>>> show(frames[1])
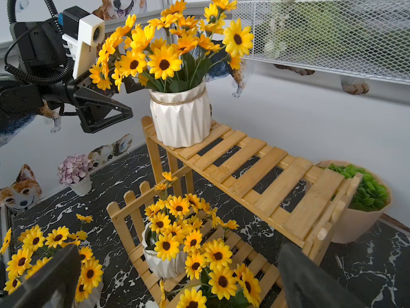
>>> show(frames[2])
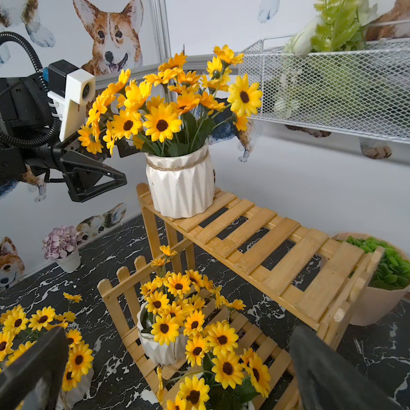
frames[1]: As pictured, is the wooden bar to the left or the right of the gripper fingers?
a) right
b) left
a

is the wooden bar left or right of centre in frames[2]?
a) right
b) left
a

